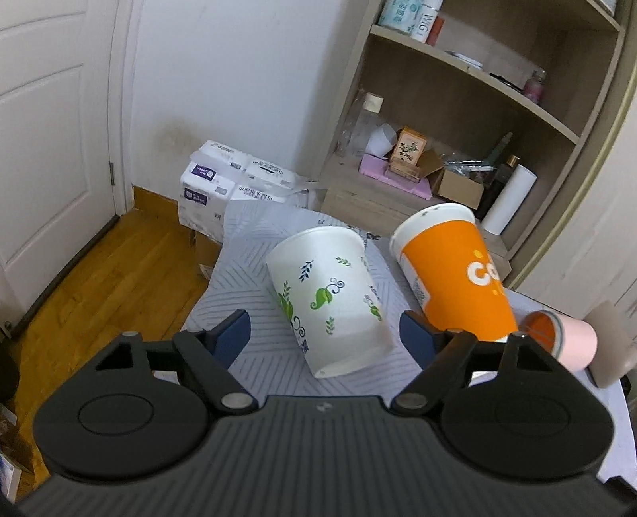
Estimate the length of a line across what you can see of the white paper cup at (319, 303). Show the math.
Actual size ≈ 5.5 cm
Edge pixels: (285, 314), (374, 287)
Size in the image = √((374 - 285)² + (314 - 287)²) = 93 px
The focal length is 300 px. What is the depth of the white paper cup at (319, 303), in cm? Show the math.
Depth = focal length · actual size / size in the image = 300 · 5.5 / 93 = 17.7 cm
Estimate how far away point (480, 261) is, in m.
0.207
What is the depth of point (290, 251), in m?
0.179
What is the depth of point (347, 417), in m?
0.055
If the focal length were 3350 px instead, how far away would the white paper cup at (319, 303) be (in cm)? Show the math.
Depth = focal length · actual size / size in the image = 3350 · 5.5 / 93 = 198.1 cm
